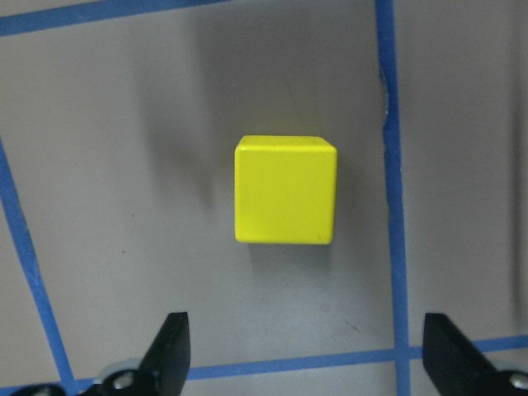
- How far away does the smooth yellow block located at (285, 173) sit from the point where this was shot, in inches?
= 7.3
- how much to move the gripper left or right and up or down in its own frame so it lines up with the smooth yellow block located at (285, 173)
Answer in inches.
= 0.2 left, 1.7 up
